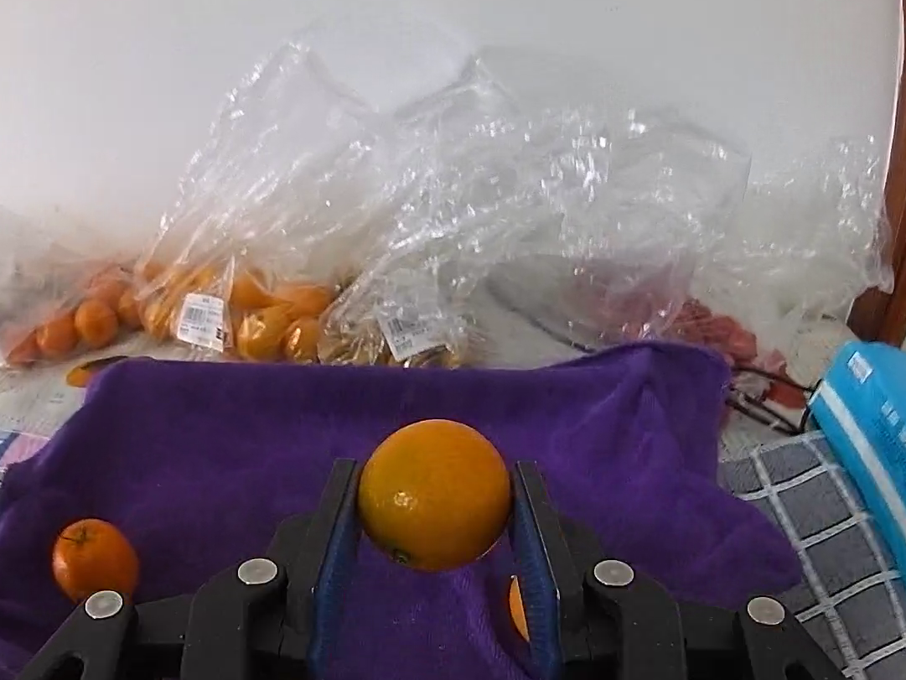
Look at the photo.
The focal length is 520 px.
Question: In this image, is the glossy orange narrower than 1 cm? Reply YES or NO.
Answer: NO

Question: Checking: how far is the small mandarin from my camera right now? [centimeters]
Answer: 17

